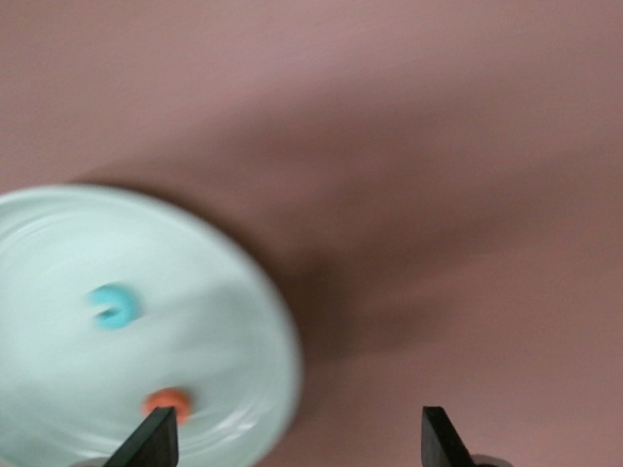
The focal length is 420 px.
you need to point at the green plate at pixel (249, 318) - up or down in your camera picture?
up
